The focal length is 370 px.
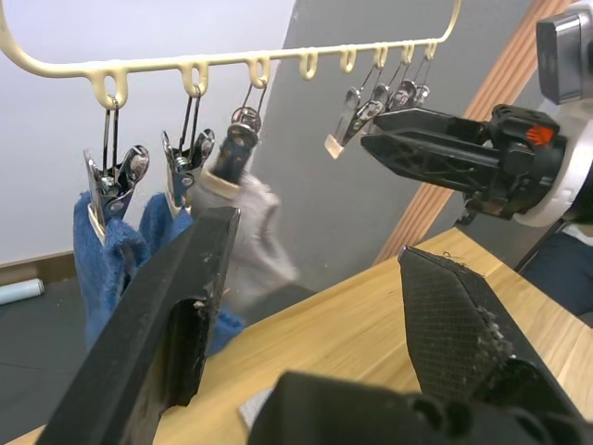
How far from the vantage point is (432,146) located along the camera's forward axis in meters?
0.175

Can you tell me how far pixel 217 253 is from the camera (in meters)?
0.073

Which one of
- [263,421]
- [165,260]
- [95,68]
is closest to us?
[263,421]

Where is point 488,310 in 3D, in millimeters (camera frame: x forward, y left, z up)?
(69, -37, -17)

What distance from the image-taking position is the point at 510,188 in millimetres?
176

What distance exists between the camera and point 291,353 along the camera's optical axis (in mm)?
346

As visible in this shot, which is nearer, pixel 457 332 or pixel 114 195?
pixel 457 332

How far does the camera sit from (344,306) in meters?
0.400

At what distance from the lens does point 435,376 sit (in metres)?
0.076

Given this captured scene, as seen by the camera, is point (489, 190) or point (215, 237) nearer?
point (215, 237)

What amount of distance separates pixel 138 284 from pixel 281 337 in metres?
0.313

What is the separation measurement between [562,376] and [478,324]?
39.2 centimetres

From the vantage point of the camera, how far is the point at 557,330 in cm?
41.2

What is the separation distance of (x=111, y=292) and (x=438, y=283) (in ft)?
0.510

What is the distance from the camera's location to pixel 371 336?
0.368m

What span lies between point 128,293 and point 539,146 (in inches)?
7.29

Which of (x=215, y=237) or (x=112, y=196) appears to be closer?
(x=215, y=237)

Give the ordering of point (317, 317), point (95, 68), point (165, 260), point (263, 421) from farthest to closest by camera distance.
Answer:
1. point (317, 317)
2. point (95, 68)
3. point (165, 260)
4. point (263, 421)

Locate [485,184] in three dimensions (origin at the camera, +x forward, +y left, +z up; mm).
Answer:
(177, -92, 18)

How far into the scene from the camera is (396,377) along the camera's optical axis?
33.1 cm

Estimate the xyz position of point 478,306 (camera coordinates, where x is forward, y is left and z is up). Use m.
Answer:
(0.070, -0.035, -0.016)

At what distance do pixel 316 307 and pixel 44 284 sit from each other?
2.867ft
